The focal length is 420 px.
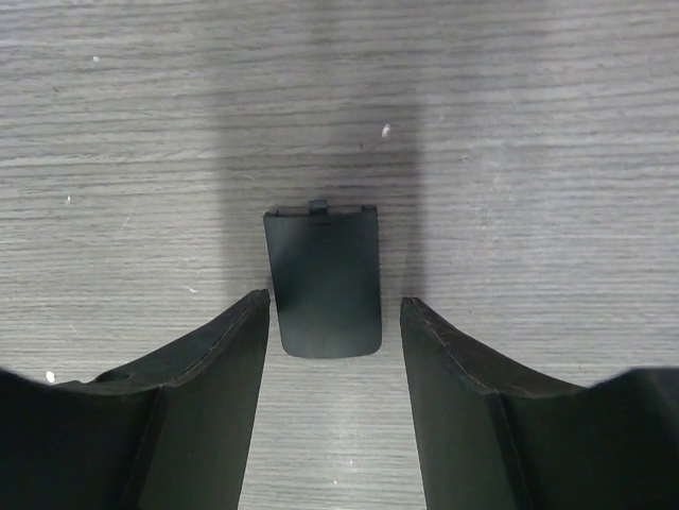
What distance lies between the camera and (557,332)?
0.154 metres

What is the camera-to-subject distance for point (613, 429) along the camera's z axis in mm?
40

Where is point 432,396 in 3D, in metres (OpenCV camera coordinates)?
(0.022, 0.034, 0.098)

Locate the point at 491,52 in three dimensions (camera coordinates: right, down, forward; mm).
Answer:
(44, -59, 120)

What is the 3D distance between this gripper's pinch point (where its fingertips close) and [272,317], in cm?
2.6

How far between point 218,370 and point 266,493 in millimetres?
139

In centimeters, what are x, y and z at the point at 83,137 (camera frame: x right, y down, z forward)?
(-8.6, -3.9, 13.6)

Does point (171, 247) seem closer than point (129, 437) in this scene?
No

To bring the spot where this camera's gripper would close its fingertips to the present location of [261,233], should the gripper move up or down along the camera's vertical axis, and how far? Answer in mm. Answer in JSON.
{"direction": "up", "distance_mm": 26}

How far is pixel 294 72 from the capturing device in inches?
4.93

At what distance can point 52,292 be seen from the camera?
0.160m

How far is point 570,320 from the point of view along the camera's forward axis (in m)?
0.151

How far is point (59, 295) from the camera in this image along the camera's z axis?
16.0 centimetres

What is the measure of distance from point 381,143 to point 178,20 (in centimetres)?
7.0

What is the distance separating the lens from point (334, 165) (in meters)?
0.135

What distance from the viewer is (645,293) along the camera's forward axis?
145 millimetres

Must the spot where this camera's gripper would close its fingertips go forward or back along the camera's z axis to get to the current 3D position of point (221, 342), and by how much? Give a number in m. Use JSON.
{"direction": "back", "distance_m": 0.052}

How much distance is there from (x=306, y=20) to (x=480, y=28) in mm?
50

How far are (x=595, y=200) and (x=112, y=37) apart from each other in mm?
160

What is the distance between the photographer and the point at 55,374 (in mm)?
176

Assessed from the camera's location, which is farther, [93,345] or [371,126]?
[93,345]

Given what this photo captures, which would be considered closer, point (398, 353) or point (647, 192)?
point (647, 192)

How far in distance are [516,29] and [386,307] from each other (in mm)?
97

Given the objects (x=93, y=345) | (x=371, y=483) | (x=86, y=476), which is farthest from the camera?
(x=371, y=483)

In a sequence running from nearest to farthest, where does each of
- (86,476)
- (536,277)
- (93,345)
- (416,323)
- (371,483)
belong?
(86,476), (416,323), (536,277), (93,345), (371,483)

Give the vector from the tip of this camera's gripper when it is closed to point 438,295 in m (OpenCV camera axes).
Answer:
(0.038, -0.003, 0.001)

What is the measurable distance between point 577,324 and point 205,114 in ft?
0.490
